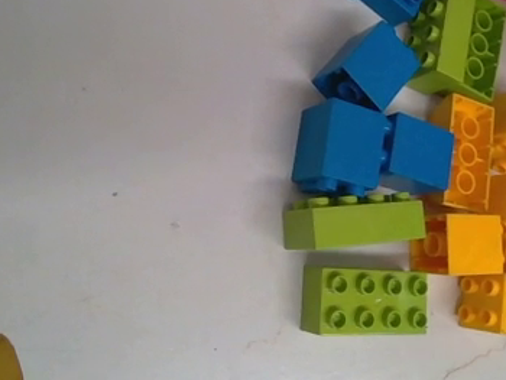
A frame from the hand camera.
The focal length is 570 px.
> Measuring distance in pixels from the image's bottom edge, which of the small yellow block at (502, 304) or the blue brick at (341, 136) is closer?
The small yellow block.
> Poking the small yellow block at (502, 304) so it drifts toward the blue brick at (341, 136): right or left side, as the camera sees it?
Right.
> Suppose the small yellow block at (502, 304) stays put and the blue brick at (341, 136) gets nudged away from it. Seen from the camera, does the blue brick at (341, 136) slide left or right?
Left.
